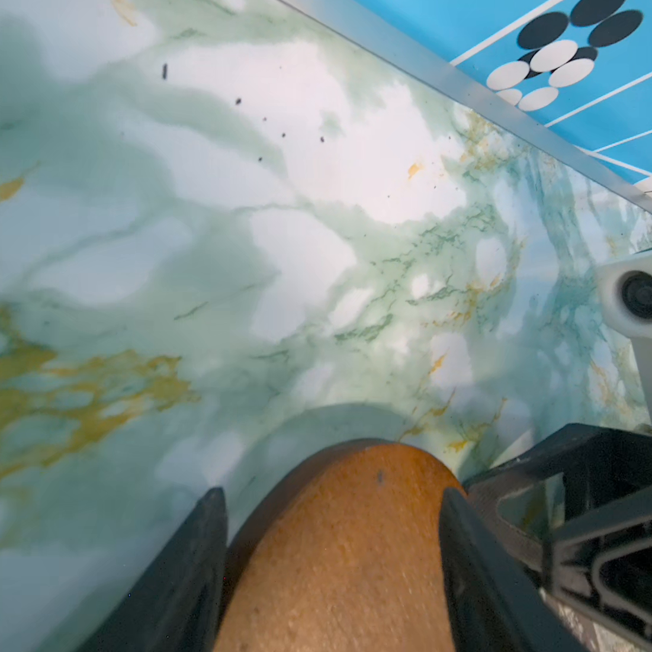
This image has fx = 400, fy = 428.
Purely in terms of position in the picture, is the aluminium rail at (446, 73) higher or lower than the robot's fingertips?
higher
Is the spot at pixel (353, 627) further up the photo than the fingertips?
no
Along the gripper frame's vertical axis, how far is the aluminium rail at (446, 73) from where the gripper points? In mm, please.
85 mm up
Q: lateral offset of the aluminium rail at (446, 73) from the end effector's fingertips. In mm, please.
67 mm right
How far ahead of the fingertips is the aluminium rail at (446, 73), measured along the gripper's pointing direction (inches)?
7.2 in
